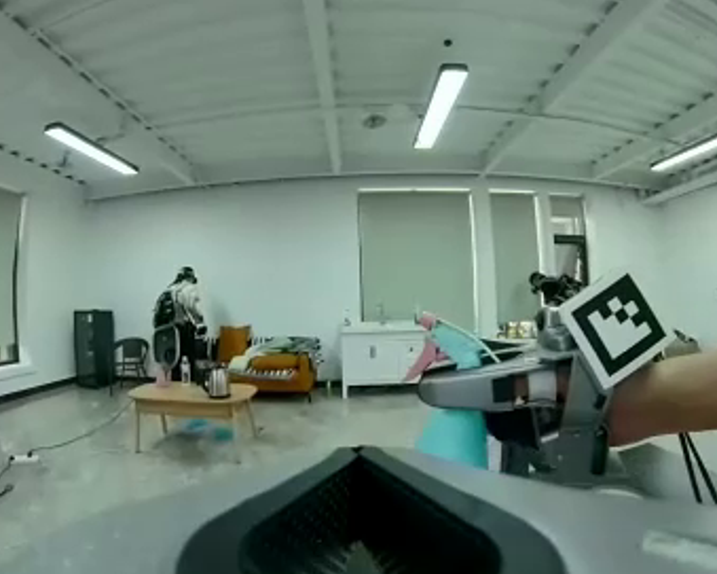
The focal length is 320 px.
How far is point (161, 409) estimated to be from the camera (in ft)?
6.58

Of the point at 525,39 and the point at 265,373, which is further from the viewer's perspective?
the point at 265,373

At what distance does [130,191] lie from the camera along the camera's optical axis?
12.909 feet

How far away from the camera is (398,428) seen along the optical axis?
2609 mm

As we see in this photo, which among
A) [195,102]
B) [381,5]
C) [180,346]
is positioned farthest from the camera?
[180,346]

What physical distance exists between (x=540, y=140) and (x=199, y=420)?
4859 millimetres

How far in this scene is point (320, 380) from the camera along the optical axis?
3.98 meters

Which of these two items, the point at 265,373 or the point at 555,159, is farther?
the point at 555,159

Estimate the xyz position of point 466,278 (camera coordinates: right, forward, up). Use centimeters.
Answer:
(147.9, 427.9, 12.1)

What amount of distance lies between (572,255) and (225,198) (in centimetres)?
516.5

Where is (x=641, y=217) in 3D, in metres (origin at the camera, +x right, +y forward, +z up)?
(4.629, 4.230, 1.171)

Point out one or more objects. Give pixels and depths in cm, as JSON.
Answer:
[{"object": "bottle", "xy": [460, 433], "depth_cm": 24.5}]

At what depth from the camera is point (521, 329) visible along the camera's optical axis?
13.516 feet

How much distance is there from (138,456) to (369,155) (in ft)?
13.26

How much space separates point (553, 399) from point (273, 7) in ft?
7.93

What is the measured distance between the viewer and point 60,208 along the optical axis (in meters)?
3.47

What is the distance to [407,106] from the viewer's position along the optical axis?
2579 mm

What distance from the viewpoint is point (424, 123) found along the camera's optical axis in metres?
2.60
